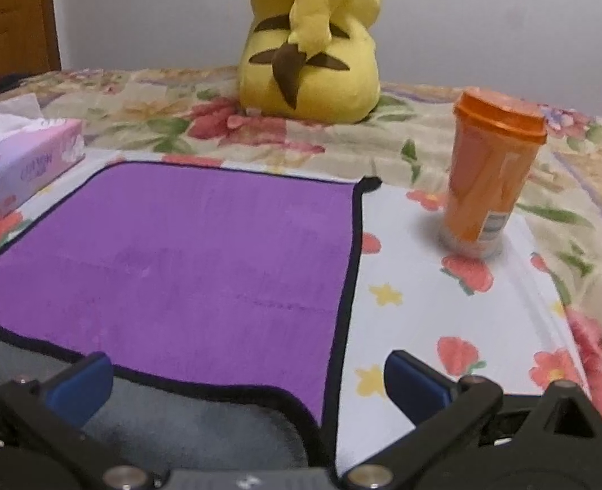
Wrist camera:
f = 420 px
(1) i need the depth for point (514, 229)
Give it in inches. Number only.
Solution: 15.7
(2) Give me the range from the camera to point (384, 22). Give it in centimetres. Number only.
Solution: 141.5
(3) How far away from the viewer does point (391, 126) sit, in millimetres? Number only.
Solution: 645
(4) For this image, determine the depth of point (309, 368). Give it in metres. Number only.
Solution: 0.236
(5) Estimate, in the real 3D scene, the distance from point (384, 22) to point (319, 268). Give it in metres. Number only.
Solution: 1.435
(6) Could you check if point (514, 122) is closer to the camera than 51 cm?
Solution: yes
